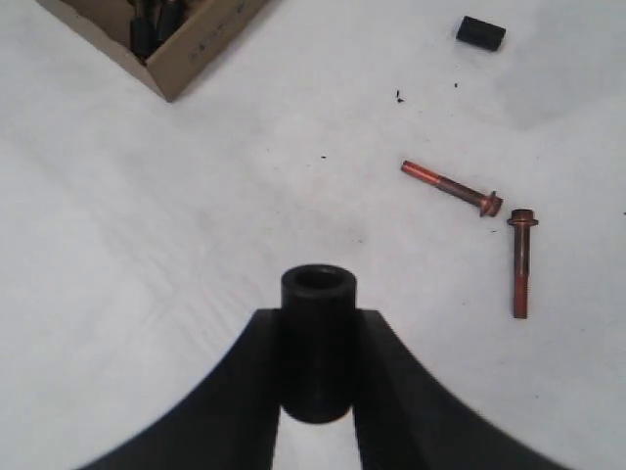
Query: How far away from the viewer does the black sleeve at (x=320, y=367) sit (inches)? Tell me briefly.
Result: The black sleeve at (x=320, y=367) sits 4.2 in from the camera.
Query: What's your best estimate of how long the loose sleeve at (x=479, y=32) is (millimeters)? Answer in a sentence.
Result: Tip to tip, the loose sleeve at (x=479, y=32) measures about 34 mm.
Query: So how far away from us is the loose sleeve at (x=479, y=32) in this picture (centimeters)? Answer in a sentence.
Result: Measured from the camera, the loose sleeve at (x=479, y=32) is 37.1 cm away.
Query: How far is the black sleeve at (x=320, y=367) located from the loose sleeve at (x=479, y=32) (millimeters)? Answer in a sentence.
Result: The distance of the black sleeve at (x=320, y=367) from the loose sleeve at (x=479, y=32) is about 340 mm.
